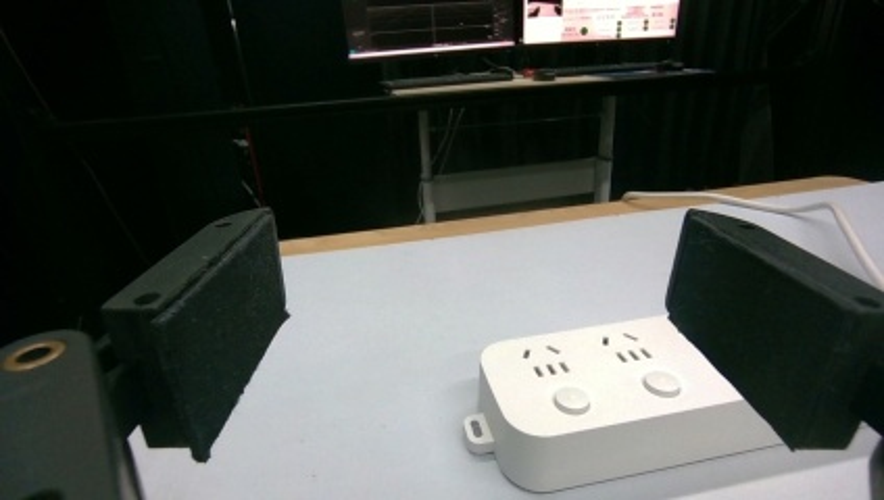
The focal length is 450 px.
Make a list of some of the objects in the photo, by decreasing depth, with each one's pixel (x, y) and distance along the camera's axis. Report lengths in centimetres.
1. desk: [505, 186]; 200.2 cm
2. black keyboard: [457, 78]; 158.4 cm
3. black keyboard: [624, 67]; 156.8 cm
4. white cable: [870, 267]; 32.4 cm
5. desk: [367, 388]; 25.6 cm
6. white power strip: [586, 405]; 18.6 cm

